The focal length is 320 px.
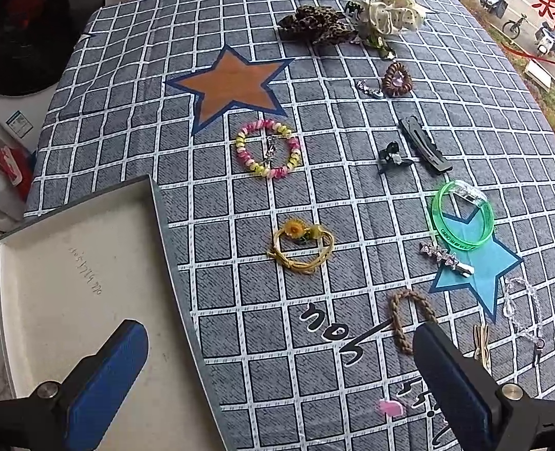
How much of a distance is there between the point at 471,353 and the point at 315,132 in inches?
11.20

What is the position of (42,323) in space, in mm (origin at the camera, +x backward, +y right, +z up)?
(-254, -246, -101)

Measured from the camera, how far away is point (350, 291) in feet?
0.905

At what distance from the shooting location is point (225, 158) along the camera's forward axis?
1.059 feet

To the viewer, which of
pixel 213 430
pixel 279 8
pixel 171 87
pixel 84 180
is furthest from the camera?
pixel 279 8

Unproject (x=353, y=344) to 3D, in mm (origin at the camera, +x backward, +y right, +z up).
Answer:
(-259, 66, -104)

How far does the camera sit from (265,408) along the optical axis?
0.239m

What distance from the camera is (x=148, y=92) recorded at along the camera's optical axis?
1.174 ft

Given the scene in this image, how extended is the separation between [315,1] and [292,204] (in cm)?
39.0

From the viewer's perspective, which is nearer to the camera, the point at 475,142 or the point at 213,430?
the point at 213,430

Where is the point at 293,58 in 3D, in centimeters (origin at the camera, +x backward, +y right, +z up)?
(-37.9, 2.1, 22.2)

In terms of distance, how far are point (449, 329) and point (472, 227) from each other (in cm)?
11.4

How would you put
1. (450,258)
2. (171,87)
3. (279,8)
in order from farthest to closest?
1. (279,8)
2. (171,87)
3. (450,258)

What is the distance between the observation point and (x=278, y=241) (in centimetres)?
29.1

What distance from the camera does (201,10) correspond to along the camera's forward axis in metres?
0.430

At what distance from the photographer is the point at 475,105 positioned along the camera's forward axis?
362 mm

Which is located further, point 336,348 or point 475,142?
point 475,142

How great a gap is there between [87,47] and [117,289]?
0.418 m

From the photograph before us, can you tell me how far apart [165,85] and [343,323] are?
34.7 cm

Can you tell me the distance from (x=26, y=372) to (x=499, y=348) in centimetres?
49.9

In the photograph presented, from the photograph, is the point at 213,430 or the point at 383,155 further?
the point at 383,155

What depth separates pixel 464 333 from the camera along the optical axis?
0.259 m

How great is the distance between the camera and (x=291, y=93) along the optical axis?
0.353 metres
